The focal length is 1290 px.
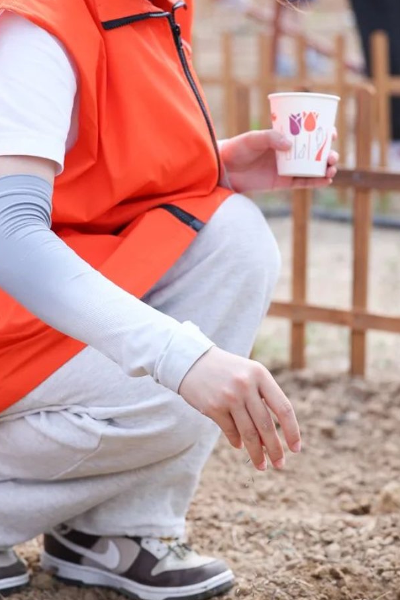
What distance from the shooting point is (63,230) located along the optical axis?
6.23 feet

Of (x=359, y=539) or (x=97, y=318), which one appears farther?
(x=359, y=539)

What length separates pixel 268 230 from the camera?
2064 millimetres

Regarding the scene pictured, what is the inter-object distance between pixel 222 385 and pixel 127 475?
2.02ft

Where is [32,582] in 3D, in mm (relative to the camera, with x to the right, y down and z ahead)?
(-277, 467, 2167)

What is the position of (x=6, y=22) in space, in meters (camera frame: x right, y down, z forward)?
(-0.25, -0.37, 1.68)

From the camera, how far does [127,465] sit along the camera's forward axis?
6.47ft

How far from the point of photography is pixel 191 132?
6.23 ft

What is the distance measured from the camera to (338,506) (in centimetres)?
254

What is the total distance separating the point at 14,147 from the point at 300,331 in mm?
1818

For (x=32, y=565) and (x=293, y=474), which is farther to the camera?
(x=293, y=474)

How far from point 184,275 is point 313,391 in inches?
50.0

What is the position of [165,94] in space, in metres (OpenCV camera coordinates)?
(-0.05, -0.30, 1.85)

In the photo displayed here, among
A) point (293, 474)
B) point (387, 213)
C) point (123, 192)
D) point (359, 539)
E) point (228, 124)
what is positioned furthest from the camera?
point (387, 213)

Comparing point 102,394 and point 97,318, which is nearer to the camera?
point 97,318

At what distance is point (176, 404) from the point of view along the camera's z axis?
74.0 inches

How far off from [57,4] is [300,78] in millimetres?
3704

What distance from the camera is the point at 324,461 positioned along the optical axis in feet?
9.20

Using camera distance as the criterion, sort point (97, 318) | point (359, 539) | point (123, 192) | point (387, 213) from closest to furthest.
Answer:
point (97, 318), point (123, 192), point (359, 539), point (387, 213)

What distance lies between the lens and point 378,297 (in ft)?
13.4

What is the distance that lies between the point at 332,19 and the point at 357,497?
12.9m

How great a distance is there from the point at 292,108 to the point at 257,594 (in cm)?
76

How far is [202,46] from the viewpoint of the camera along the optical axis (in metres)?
11.8
